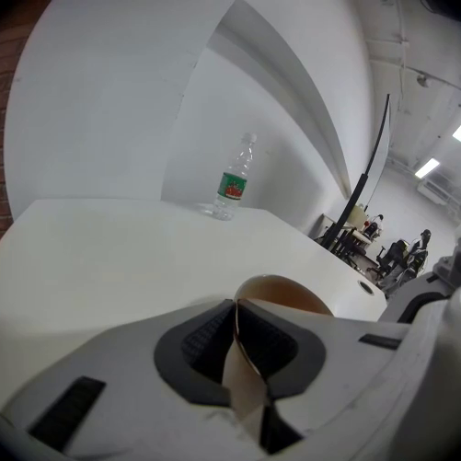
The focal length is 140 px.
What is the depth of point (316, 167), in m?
1.104
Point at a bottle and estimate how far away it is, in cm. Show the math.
Pixel: (233, 182)
Edges: (221, 219), (249, 133)
Apparent size = sqrt((249 - 221)**2 + (219 - 133)**2) = 90 px
Physical size ~ 21.6 cm
Depth = focal length * physical size / apparent size = 140 * 21.6 / 90 = 33.6 cm
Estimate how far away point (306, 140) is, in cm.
81.9
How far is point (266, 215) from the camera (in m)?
0.542
